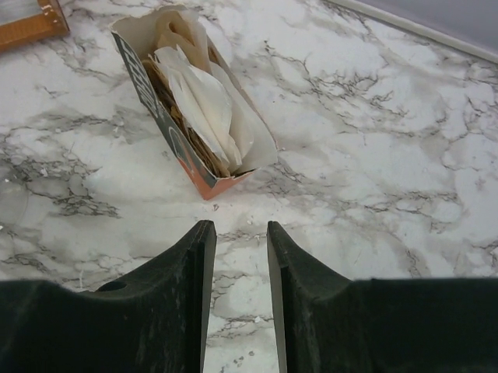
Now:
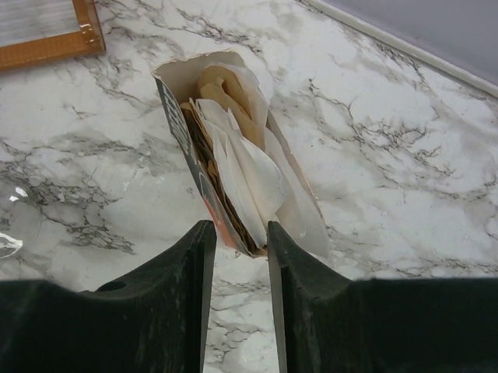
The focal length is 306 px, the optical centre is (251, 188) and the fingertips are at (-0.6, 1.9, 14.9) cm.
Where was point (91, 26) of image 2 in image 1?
[52, 8]
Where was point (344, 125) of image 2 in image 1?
[301, 80]
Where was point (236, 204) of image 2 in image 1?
[196, 124]
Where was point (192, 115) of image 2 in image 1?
[153, 69]
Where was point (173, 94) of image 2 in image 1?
[132, 47]
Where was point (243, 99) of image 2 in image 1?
[186, 31]
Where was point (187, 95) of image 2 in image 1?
[147, 53]
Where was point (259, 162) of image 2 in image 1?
[205, 82]
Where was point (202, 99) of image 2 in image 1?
[158, 49]
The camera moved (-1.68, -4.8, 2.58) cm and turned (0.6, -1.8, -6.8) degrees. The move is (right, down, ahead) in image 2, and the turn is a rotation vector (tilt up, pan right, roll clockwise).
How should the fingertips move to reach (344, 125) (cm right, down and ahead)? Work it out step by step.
Match in image 1: (301, 80)
Lens distortion: small
Without the rotation = (301, 80) rotated by (-0.6, 1.8, 6.8) degrees = (323, 90)
Disparity in y = 90 − 125 = -35 px
Pixels from centre = 90 − 188 = -98 px
Depth = (focal length × move down − pixels from centre × move ahead) ÷ disparity = (306 × (-4.8) − (-98) × 2.58) ÷ (-35) = (-1468.8 − (-252.84)) ÷ (-35) = -1215.96 ÷ (-35) = 34.7 cm
Right of the camera = (x − centre x) × depth ÷ focal length = (344 − 251) × 34.7 ÷ 306 = 10.5 cm
Down from the camera = (y − centre y) × depth ÷ focal length = (125 − 188) × 34.7 ÷ 306 = -7.1 cm
Offset = (right, down, depth) − fingertips = (10.5, -7.1, 34.7) − (-0.6, 1.9, 14.9) = (11.1, -9.0, 19.8) cm
Would closing now pinch that exact spot? no
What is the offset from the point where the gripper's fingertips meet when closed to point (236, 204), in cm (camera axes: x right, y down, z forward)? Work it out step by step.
Match in image 1: (196, 124)
Lens distortion: small
Without the rotation = (196, 124) rotated by (-0.6, 1.8, 6.8) degrees = (214, 122)
Disparity in y = 122 − 204 = -82 px
Pixels from centre = 122 − 188 = -66 px
Depth = (focal length × move down − pixels from centre × move ahead) ÷ disparity = (306 × (-4.8) − (-66) × 2.58) ÷ (-82) = (-1468.8 − (-170.28)) ÷ (-82) = -1298.52 ÷ (-82) = 15.8 cm
Right of the camera = (x − centre x) × depth ÷ focal length = (236 − 251) × 15.8 ÷ 306 = -0.8 cm
Down from the camera = (y − centre y) × depth ÷ focal length = (204 − 188) × 15.8 ÷ 306 = 0.8 cm
Offset = (right, down, depth) − fingertips = (-0.8, 0.8, 15.8) − (-0.6, 1.9, 14.9) = (-0.2, -1.1, 0.9) cm
Would closing now pinch that exact spot? maybe
